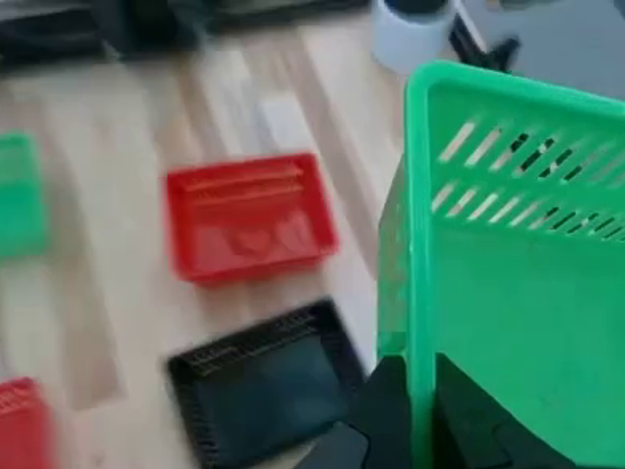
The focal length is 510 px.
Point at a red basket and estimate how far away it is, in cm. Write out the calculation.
Position in the image: (247, 208)
Edges: (171, 230), (327, 207)
Size in pixels = √((327 − 171)² + (230 − 207)²) = 158 px
Real size ≈ 16.1 cm
Depth = focal length × real size ÷ size in pixels = 510 × 16.1 ÷ 158 = 52.0 cm
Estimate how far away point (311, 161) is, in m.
0.54
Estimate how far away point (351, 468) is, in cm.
6.0
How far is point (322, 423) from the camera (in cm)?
48.0
